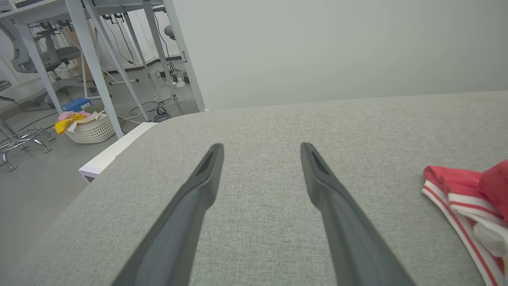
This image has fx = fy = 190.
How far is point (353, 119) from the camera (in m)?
0.33
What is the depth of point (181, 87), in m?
1.79
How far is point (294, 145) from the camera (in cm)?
28.9
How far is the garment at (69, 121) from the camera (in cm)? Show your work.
Physical span ≈ 16.0 cm
Edges: (56, 130), (81, 114)
Span in pixels = sqrt((81 - 56)^2 + (130 - 114)^2) = 30 px
Distance from the camera = focal length * physical span / span in pixels = 190 * 16.0 / 30 = 101.3 cm
